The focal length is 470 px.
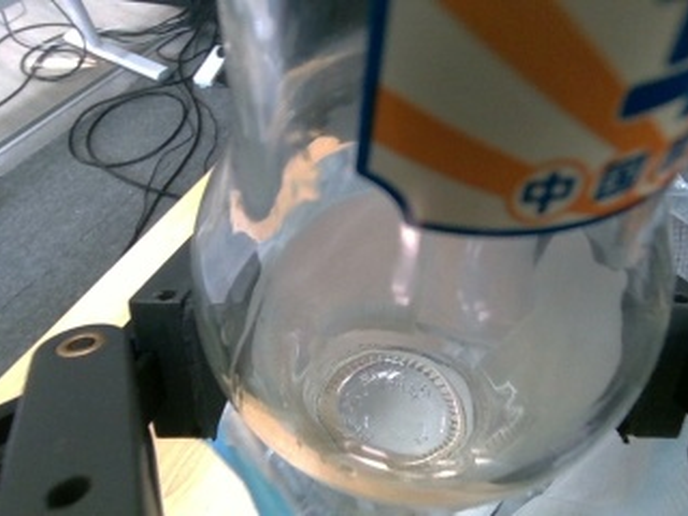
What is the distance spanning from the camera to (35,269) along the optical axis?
1335 millimetres

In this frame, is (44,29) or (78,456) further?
(44,29)

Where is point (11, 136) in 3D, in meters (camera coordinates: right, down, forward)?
(-1.128, -0.415, 1.651)

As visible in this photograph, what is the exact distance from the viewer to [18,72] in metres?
1.853

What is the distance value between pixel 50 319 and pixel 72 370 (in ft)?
4.543

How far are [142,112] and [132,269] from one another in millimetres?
1356

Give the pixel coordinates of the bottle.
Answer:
(433, 282)

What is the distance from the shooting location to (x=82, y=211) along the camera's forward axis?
145.0cm

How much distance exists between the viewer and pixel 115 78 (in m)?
1.809

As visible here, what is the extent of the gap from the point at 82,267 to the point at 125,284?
942mm

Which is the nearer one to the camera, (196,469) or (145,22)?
(196,469)

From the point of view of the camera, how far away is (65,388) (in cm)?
6.6

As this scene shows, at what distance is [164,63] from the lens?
185.6cm

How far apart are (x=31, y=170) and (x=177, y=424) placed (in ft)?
5.861

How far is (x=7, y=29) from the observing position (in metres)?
1.978

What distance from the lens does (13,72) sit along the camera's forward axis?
6.079ft

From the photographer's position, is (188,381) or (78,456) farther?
(188,381)

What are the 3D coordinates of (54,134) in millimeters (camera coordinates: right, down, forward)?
(-986, -423, 1649)
